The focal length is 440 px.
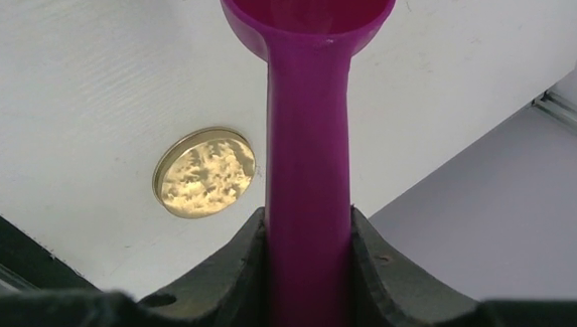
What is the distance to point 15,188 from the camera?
29.1 cm

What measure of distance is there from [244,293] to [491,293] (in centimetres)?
57.0

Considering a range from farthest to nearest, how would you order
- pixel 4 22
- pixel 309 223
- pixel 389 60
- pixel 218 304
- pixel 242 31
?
pixel 389 60 > pixel 4 22 > pixel 242 31 > pixel 309 223 > pixel 218 304

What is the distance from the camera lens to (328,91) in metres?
0.119

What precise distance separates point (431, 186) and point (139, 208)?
463mm

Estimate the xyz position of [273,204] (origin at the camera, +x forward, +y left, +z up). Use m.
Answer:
(0.113, 0.004, -0.011)

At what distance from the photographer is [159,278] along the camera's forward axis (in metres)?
0.430

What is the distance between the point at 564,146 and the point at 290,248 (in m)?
0.715

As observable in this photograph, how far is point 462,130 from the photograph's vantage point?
0.576 metres

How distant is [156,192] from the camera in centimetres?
35.2

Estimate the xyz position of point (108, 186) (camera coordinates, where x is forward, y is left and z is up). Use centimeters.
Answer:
(32.9, 13.3, -1.7)

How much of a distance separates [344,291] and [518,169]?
65.2cm

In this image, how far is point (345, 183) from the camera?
116 millimetres

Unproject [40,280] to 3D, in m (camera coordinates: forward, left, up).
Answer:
(0.358, 0.198, -0.093)

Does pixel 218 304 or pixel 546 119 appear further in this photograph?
pixel 546 119

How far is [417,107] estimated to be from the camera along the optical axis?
0.486 metres

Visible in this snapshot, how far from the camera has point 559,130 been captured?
69.0 cm

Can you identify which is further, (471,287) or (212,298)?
(471,287)

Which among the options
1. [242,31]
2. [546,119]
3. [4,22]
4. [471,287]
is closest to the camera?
[242,31]

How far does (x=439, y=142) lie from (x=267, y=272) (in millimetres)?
502

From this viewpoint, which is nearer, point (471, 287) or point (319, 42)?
point (319, 42)

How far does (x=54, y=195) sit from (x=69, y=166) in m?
0.026

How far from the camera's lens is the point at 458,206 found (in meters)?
0.641
